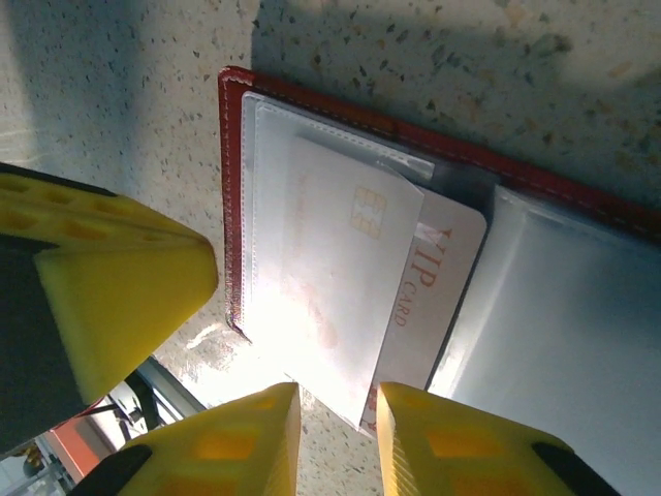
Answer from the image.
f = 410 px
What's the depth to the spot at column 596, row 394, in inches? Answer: 3.0 in
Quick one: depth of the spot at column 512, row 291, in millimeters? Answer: 80 mm
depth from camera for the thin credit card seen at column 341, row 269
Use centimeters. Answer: 11.0 cm
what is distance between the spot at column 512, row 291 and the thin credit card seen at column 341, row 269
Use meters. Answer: 0.045 m
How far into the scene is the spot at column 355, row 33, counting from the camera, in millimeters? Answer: 91 mm
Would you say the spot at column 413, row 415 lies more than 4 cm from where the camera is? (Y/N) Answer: Y
